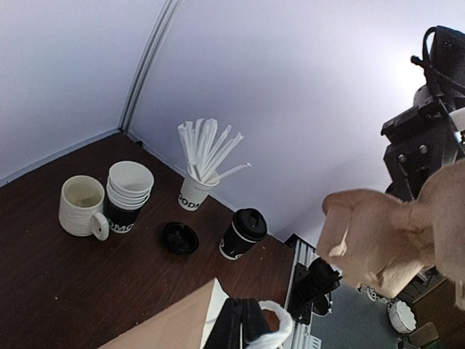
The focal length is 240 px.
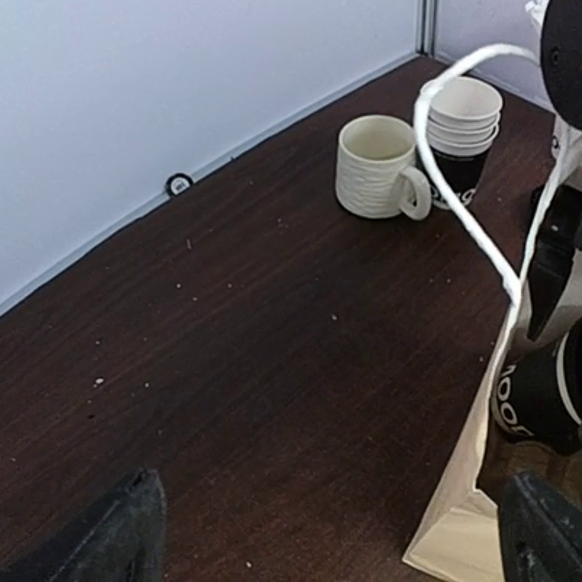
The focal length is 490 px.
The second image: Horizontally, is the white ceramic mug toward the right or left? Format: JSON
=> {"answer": "right"}
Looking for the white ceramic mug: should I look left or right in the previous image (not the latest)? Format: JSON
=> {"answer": "left"}
